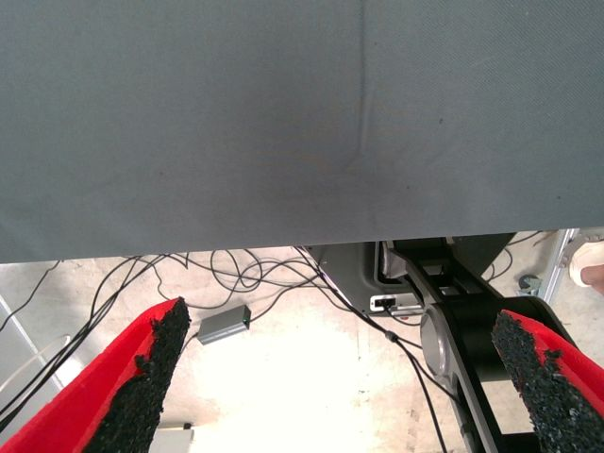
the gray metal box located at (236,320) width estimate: 0.09 m
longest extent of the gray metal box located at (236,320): 0.22 m
